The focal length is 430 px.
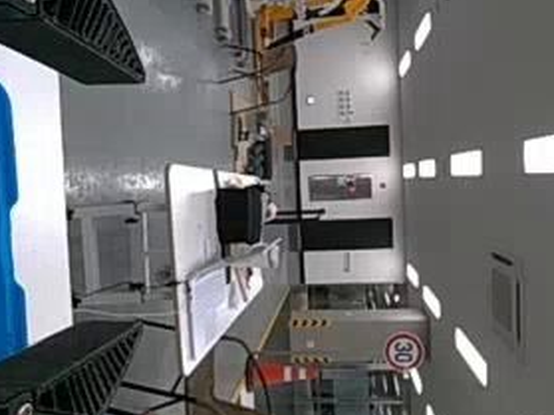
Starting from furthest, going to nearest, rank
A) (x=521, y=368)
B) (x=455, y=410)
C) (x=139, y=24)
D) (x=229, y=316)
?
(x=455, y=410), (x=521, y=368), (x=139, y=24), (x=229, y=316)

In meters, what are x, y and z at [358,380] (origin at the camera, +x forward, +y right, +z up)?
(8.921, 1.709, -3.615)

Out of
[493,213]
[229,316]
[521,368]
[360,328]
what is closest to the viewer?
[229,316]

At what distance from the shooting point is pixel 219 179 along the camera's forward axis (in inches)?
64.79

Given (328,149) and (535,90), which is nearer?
(535,90)

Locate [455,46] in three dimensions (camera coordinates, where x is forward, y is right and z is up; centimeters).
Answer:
(508.0, 217.9, 196.6)

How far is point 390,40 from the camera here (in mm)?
7955

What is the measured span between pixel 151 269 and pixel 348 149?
6287 millimetres

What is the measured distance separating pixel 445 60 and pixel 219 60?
3040 mm

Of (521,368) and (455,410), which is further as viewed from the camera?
(455,410)

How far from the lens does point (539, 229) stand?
10.649 ft

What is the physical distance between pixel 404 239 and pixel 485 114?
432.8 cm

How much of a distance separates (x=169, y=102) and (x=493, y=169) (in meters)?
3.096

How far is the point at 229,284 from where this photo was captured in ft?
5.447

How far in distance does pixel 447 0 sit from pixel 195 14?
336.3 cm

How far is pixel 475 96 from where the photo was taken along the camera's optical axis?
14.791ft

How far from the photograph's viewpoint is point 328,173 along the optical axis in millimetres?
8224

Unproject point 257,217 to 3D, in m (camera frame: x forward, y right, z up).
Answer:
(1.593, -0.071, -0.036)

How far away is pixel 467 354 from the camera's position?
17.151ft

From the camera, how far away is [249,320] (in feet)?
18.330

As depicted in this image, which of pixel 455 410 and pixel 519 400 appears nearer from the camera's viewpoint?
pixel 519 400

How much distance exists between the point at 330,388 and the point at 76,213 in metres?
8.744

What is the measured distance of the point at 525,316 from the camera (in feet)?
11.693
